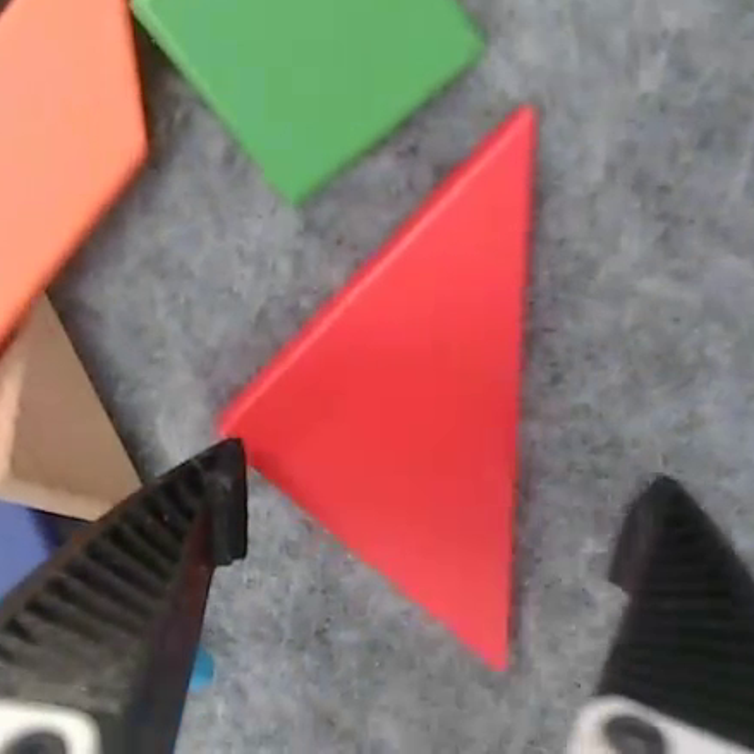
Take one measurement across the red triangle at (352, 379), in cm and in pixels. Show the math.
Physical span ≈ 4.3 cm
Edges: (257, 374), (522, 388)
Apparent span = √((522 - 257)² + (388 - 374)²) = 265 px
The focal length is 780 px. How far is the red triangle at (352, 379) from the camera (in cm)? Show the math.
Depth = focal length × physical span / apparent span = 780 × 4.3 / 265 = 12.7 cm
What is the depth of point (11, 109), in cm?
10.8
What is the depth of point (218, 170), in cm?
12.1
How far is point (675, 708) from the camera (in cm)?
7.8
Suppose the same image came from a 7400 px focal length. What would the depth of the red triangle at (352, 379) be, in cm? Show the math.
Depth = focal length × physical span / apparent span = 7400 × 4.3 / 265 = 120.1 cm
